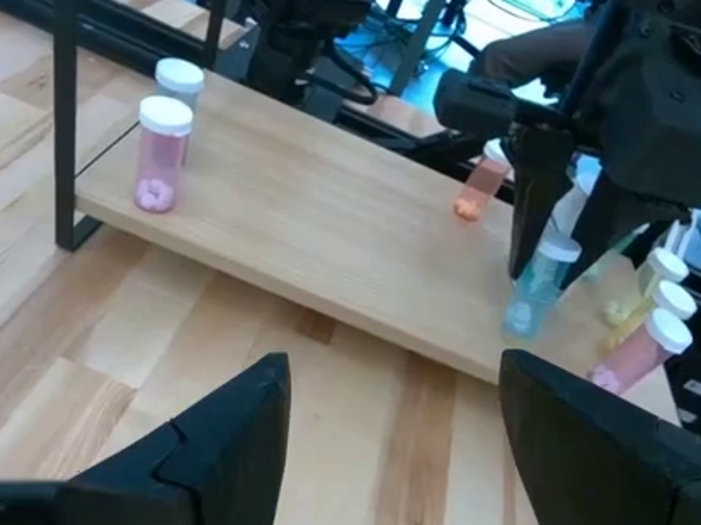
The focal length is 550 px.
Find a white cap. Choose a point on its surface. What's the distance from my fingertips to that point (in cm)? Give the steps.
Where the fingertips would meet: pixel (395, 376), depth ≈ 11.0 cm
White cap: pixel (165, 116), depth ≈ 27.9 cm
Forward = object depth - fingertip depth = 27.9 - 11.0 = 16.9 cm
Right of the fingertips ≈ -10.1 cm
Down from the fingertips ≈ -10.2 cm
Distance = √(forward² + right² + down²) = √(16.9² + (-10.1)² + (-10.2)²) = 22.2 cm
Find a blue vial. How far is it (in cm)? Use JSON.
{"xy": [536, 294], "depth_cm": 32.9}
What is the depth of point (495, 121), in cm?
25.7
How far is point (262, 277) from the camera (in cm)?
31.6
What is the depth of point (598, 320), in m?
0.396
